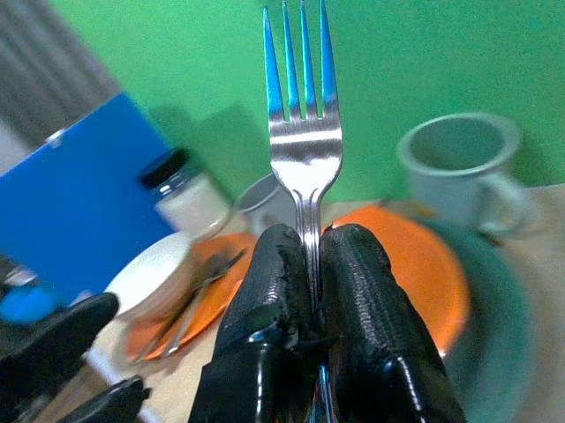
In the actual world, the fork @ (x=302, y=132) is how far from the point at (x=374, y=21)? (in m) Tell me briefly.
approx 0.232m

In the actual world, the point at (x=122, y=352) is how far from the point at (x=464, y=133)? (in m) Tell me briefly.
approx 0.522m

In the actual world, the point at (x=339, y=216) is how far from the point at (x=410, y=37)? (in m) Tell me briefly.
approx 0.232m

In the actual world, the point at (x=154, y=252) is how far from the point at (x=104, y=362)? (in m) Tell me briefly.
approx 0.174m

